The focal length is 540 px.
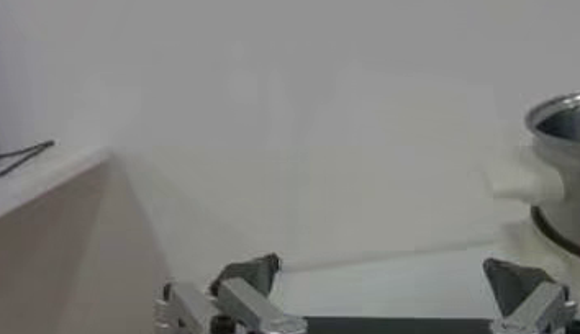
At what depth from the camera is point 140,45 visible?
2.334 feet

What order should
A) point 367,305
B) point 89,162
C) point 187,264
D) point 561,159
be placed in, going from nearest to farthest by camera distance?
point 561,159
point 367,305
point 89,162
point 187,264

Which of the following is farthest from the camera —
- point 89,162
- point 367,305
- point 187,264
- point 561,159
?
point 187,264

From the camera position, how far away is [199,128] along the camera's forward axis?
725 millimetres

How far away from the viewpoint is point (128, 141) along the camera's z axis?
29.32 inches

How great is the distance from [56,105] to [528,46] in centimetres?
61.5

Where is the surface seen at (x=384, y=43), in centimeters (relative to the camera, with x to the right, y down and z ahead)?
(11.8, -15.4, 65.9)

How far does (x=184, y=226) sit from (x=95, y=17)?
29.4 centimetres

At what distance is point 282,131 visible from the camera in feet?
2.321

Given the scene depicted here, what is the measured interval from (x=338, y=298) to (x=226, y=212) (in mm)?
197

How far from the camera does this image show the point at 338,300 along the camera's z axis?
2.110 ft

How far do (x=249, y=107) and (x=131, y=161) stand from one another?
17.7cm

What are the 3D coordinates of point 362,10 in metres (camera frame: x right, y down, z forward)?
(0.091, -0.194, 0.654)

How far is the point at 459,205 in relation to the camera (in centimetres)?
69.3

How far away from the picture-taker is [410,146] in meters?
0.685

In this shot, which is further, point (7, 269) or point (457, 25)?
point (7, 269)

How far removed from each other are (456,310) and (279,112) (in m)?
0.324

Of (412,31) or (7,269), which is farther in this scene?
(7,269)

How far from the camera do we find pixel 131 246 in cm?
78.0

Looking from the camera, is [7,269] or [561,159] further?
[7,269]

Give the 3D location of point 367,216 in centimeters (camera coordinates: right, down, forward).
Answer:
(10.5, 6.6, 71.6)

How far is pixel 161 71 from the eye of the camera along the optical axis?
71.5 centimetres

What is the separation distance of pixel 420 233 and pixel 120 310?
1.425 feet
